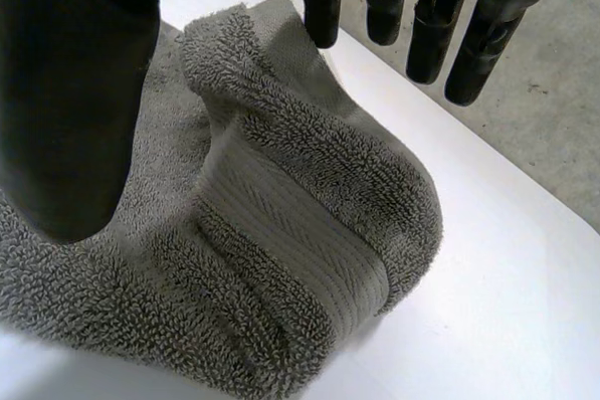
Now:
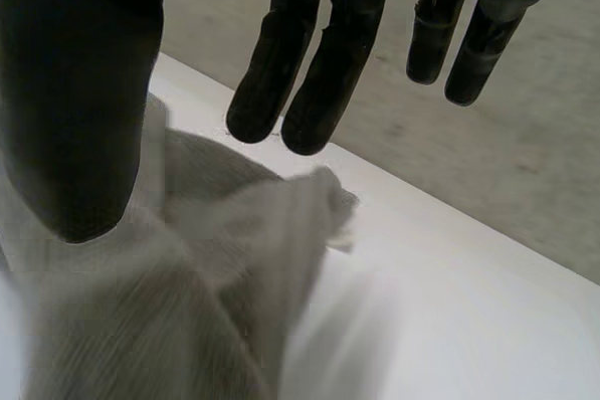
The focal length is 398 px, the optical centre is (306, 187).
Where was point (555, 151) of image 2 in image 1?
[571, 72]
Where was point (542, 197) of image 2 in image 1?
[545, 119]
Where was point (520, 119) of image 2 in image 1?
[544, 32]
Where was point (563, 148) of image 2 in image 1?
[581, 70]
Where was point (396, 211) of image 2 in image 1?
[392, 109]
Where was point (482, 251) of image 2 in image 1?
[469, 160]
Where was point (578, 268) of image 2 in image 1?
[561, 194]
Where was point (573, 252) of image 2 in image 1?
[561, 178]
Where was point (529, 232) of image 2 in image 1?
[523, 153]
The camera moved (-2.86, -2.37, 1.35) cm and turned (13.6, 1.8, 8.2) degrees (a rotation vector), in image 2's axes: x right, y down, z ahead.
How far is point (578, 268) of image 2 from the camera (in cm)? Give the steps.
In image 1: (561, 194)
Lens distortion: small
With the camera's turn undone = (561, 194) rotated by (-13.6, -1.8, -8.2) degrees = (554, 253)
Parallax in x = 554 - 578 = -24 px
Pixels from centre = 554 - 306 = 248 px
Depth = (focal length × move right - pixels from centre × move ahead) / parallax = (398 × (-2.86) - 248 × 1.35) / (-24) = (-1138.28 - 334.8) / (-24) = -1473.08 / (-24) = 61.4 cm
